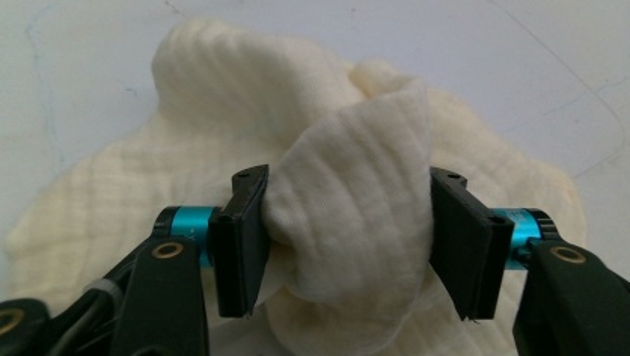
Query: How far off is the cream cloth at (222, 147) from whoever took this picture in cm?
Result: 13.7
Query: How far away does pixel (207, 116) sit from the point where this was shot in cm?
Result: 14.3
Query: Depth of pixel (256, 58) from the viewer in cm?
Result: 12.0
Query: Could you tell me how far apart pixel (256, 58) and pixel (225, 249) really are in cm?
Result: 7.6
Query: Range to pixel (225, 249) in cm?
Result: 7.2
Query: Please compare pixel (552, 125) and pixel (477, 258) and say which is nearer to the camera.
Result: pixel (477, 258)
